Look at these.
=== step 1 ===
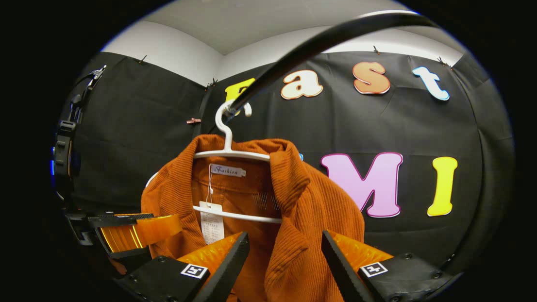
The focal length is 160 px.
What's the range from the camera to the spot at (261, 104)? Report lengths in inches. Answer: 32.6 inches
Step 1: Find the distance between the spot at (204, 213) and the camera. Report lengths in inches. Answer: 8.3 inches
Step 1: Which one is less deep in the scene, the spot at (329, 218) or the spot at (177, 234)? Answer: the spot at (329, 218)
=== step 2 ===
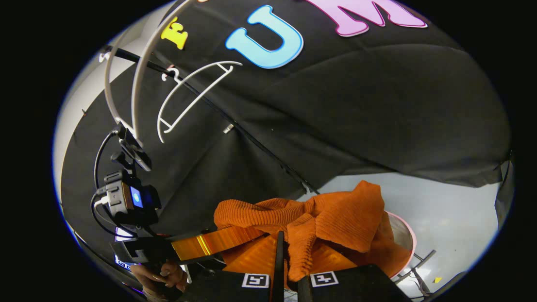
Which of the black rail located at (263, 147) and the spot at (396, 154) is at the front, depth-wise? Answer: the spot at (396, 154)
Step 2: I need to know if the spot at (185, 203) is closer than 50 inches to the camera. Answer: yes
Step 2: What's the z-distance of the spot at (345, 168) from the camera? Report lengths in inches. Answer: 37.8 inches
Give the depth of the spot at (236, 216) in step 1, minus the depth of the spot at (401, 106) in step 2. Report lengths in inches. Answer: -7.8 inches
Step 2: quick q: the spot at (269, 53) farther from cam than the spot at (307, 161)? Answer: no
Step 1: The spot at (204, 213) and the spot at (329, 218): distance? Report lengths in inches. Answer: 7.1 inches
